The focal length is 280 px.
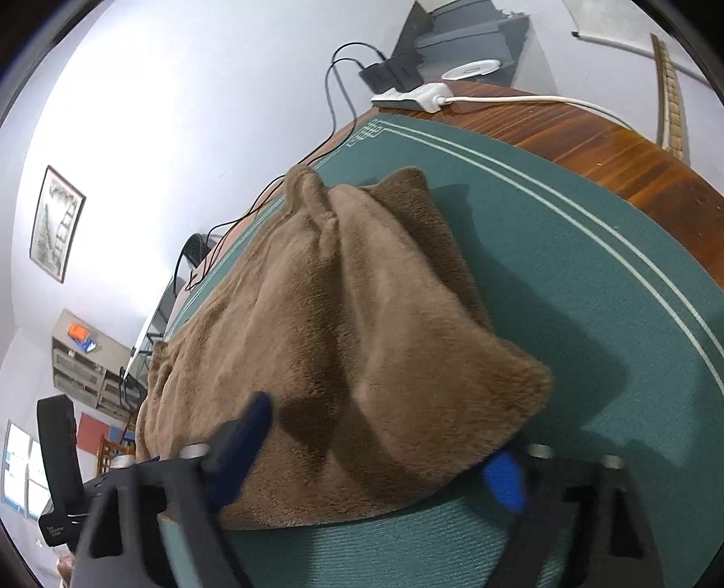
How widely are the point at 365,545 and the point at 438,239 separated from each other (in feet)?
0.56

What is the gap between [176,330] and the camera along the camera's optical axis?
21.59 inches

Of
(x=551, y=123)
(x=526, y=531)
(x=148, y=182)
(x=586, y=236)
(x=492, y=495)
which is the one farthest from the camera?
(x=148, y=182)

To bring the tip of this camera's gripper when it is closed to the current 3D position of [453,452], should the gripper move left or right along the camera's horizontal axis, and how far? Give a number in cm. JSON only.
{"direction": "right", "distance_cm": 2.9}

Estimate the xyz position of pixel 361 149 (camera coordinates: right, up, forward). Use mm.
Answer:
(-9, 257, 366)

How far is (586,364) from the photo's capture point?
0.304 ft

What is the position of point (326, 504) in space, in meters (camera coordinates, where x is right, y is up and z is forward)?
(-0.019, -0.088, 0.111)

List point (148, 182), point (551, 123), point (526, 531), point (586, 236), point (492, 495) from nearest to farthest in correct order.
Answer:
1. point (526, 531)
2. point (492, 495)
3. point (586, 236)
4. point (551, 123)
5. point (148, 182)

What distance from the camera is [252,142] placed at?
1511mm

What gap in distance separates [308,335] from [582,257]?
0.507 ft

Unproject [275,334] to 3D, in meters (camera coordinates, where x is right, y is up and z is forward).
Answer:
(-0.053, -0.008, 0.157)

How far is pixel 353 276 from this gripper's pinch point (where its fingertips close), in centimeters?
6.5

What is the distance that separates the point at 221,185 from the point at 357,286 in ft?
6.86

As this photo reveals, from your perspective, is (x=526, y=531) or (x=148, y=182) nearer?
(x=526, y=531)

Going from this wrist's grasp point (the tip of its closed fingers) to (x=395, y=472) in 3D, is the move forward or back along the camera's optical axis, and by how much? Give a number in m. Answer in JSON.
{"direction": "back", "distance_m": 0.030}

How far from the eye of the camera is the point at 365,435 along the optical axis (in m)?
0.11

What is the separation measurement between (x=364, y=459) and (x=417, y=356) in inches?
1.96

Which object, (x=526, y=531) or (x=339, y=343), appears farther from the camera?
(x=339, y=343)

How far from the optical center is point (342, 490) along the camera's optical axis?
10.9 centimetres

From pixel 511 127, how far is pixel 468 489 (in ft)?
0.97

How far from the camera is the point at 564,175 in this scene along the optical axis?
14.0 cm

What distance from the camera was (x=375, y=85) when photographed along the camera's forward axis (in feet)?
1.35

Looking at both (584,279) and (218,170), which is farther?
(218,170)

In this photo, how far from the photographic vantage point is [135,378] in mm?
2173

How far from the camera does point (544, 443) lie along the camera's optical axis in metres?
0.09

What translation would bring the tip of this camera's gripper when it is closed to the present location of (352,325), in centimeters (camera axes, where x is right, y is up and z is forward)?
(-0.9, 3.3, 1.6)

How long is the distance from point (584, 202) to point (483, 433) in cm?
15.3
